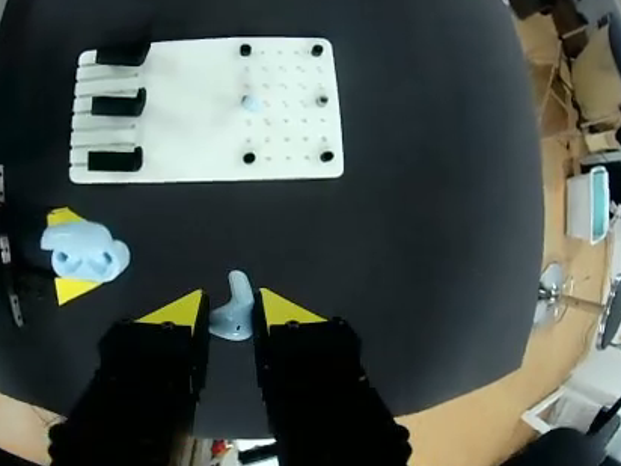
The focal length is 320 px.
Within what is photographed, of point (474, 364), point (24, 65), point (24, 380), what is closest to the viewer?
point (24, 65)

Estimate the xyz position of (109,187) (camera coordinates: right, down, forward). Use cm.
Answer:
(-20.8, -4.2, 28.3)

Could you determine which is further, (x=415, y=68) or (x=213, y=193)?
(x=415, y=68)

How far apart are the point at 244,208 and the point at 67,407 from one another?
37.2 cm

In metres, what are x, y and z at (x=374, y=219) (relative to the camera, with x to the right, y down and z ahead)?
(0.071, -0.013, 0.351)

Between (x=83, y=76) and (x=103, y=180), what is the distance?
0.414 feet

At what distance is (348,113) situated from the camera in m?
0.333

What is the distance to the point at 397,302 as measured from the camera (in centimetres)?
37.0

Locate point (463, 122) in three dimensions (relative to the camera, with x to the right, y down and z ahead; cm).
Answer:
(20.9, -13.2, 37.0)

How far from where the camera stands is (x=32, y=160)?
0.842 feet

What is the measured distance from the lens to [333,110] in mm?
322

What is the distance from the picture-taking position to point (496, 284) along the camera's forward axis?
0.409 metres

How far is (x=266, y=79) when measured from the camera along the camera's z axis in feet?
0.994

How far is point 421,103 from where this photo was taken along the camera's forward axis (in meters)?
0.353

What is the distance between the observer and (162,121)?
0.284m

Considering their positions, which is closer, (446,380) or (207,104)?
(207,104)

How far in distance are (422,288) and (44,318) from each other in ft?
1.514

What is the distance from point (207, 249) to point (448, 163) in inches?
11.86

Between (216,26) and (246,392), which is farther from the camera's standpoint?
(246,392)

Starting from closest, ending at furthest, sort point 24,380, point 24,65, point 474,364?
point 24,65 → point 24,380 → point 474,364

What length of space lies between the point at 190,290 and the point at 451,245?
0.312 metres

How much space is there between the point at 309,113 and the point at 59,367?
1.426 ft

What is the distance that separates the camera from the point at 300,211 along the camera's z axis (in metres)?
0.332
